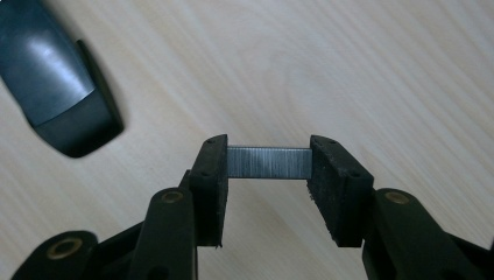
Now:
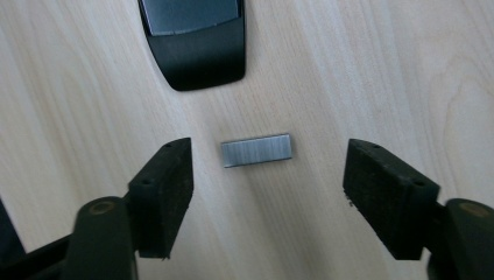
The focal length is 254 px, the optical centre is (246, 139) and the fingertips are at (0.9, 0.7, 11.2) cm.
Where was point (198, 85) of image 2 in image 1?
[90, 148]
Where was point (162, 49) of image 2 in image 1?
[49, 133]
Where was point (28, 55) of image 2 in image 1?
out of view
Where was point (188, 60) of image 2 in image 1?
[72, 133]
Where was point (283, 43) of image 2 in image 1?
[145, 92]
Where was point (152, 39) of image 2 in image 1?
[37, 128]
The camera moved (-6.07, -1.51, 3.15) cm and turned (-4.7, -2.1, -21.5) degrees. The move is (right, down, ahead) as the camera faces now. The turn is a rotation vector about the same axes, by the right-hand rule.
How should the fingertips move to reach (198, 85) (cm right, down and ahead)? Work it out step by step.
Match in image 1: (90, 148)
Lens distortion: small
Without the rotation = (90, 148) rotated by (4.7, 2.1, 21.5) degrees = (112, 72)
Shift in x = 112 − 198 = -86 px
Pixels from centre = 112 − 246 = -134 px
Depth = (focal length × move right − pixels from centre × move ahead) / shift = (254 × (-6.07) − (-134) × 3.15) / (-86) = (-1541.78 − (-422.1)) / (-86) = -1119.68 / (-86) = 13.0 cm
Right of the camera = (x − centre x) × depth / focal length = (198 − 246) × 13.0 / 254 = -2.5 cm
Down from the camera = (y − centre y) × depth / focal length = (85 − 139) × 13.0 / 254 = -2.8 cm
From the fingertips = (right, down, depth) − fingertips = (-2.5, -2.8, 13.0) − (0.9, 0.7, 11.2) = (-3.4, -3.5, 1.8) cm
Is that point where the fingertips would close? no
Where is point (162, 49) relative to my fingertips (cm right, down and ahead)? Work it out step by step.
Match in image 1: (49, 133)
Lens distortion: small
Without the rotation = (49, 133) rotated by (4.7, 2.1, 21.5) degrees = (80, 43)
Shift in x = 80 − 162 = -82 px
Pixels from centre = 80 − 246 = -166 px
Depth = (focal length × move right − pixels from centre × move ahead) / shift = (254 × (-6.07) − (-166) × 3.15) / (-82) = (-1541.78 − (-522.9)) / (-82) = -1018.88 / (-82) = 12.4 cm
Right of the camera = (x − centre x) × depth / focal length = (162 − 246) × 12.4 / 254 = -4.1 cm
Down from the camera = (y − centre y) × depth / focal length = (49 − 139) × 12.4 / 254 = -4.4 cm
From the fingertips = (right, down, depth) − fingertips = (-4.1, -4.4, 12.4) − (0.9, 0.7, 11.2) = (-5.0, -5.1, 1.2) cm
Is that point where the fingertips would close? no
